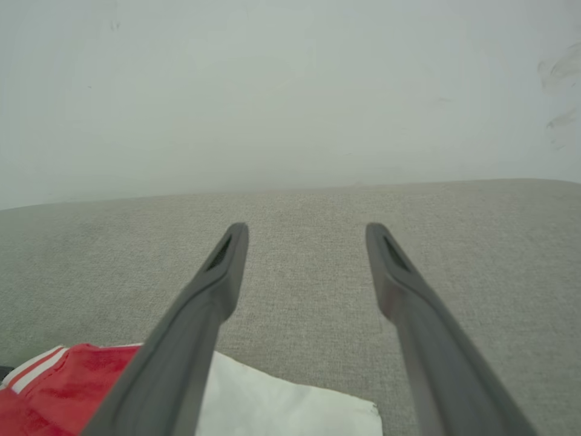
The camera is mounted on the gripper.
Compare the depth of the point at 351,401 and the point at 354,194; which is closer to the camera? Pretty sure it's the point at 351,401.
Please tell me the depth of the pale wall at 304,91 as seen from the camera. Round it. Estimated at 51 cm.
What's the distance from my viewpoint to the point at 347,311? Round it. Somewhere near 24 cm.
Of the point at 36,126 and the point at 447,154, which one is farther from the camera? The point at 36,126 is further.
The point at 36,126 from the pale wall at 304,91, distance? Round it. I get 59 cm.
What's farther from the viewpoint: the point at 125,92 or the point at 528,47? I think the point at 125,92.
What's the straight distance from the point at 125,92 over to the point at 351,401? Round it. About 62 cm apart.
